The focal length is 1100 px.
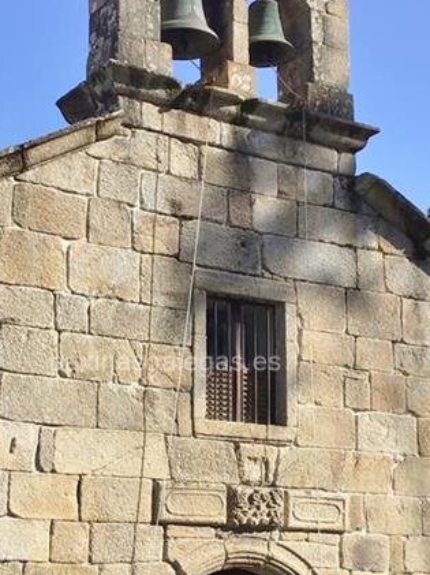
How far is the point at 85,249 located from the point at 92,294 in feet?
1.02

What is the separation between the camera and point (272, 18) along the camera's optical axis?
896 centimetres

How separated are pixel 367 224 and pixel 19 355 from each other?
3183 mm

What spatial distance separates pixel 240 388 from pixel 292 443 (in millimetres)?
542

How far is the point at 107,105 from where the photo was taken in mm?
7960

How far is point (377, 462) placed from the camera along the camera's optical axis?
8305 mm

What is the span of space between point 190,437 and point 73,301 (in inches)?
48.8

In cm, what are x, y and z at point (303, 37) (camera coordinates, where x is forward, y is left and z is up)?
(908, -71, 200)

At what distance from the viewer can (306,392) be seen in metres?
8.11

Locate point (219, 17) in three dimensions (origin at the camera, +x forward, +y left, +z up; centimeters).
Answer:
(890, -3, 213)

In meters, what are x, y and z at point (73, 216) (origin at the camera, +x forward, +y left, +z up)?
(7.49, 0.96, 0.48)

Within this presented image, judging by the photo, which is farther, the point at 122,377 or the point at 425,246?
the point at 425,246

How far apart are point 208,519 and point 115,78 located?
124 inches

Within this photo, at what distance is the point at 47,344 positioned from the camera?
7164 millimetres

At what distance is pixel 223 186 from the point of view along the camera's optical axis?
324 inches

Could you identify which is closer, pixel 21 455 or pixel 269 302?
pixel 21 455

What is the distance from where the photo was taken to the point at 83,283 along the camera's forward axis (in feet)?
24.3

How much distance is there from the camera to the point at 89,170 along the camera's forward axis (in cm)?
764

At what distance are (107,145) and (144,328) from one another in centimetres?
131

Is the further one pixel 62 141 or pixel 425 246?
pixel 425 246

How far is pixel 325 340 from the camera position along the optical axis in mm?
8311
